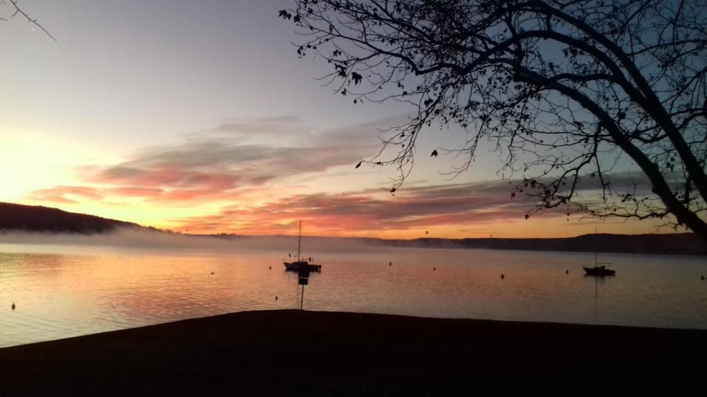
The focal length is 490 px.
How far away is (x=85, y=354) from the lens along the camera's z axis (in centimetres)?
1180

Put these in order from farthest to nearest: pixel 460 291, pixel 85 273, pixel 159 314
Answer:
pixel 85 273 → pixel 460 291 → pixel 159 314

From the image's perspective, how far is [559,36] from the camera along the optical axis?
8789 mm

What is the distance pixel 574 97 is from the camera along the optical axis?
28.6 ft

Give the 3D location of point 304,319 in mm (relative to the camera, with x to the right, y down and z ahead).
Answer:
(-1772, 4346, 17391)

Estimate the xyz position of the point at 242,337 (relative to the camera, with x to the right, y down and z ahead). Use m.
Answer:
(-3.23, 4.04, 14.06)

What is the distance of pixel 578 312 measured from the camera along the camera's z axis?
47031 millimetres

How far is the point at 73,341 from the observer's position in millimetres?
14117

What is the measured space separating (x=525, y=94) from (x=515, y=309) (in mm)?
41262

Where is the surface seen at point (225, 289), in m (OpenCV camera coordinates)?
(-15.71, 11.18, 59.34)

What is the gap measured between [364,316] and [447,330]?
12.8 ft

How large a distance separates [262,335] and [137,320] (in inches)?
922

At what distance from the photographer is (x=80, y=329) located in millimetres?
29906

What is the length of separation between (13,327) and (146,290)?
25246mm

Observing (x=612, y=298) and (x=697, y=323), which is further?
(x=612, y=298)

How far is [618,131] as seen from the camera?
27.6ft

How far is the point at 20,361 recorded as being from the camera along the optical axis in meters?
11.1

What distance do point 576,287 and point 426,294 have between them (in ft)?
118

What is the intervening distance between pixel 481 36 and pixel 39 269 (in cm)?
9013

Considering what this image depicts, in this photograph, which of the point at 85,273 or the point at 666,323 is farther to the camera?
the point at 85,273

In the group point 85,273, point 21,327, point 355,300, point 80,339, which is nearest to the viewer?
point 80,339

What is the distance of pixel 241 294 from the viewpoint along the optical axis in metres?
54.1

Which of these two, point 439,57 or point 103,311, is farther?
point 103,311
